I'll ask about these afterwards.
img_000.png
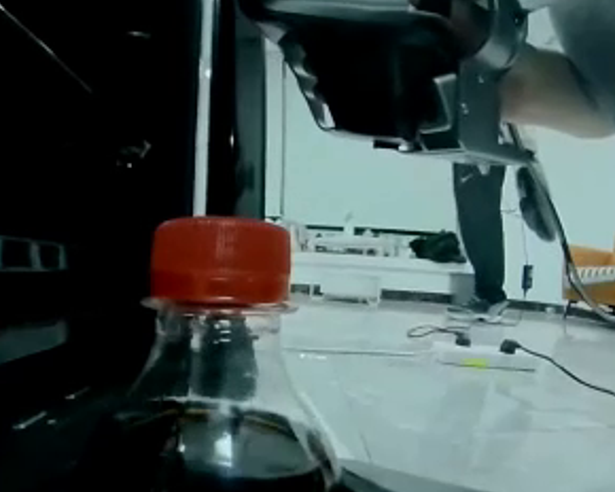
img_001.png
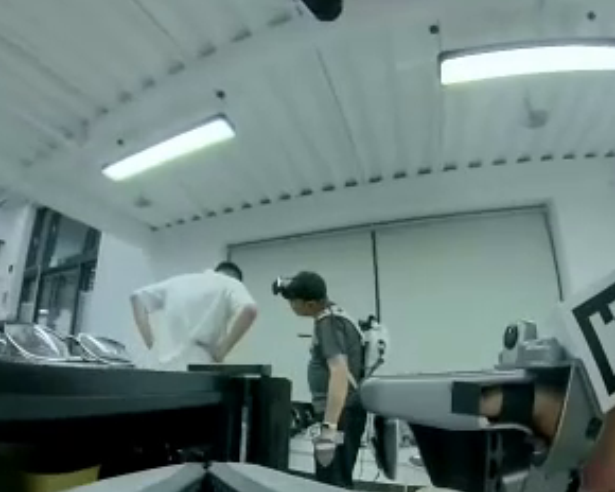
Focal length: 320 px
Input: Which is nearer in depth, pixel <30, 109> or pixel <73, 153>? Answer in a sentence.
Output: It's pixel <30, 109>.
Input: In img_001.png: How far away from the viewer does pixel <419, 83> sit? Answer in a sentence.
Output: I'd say 2.24 meters.
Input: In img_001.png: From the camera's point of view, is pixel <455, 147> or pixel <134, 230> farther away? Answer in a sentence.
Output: The farther one is pixel <134, 230>.
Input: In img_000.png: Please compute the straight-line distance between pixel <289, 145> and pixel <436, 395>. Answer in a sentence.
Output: That's roughly 3.18 meters.
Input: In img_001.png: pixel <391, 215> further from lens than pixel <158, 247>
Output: no
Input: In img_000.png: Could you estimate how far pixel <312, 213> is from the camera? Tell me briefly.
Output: Close to 3.28 meters.
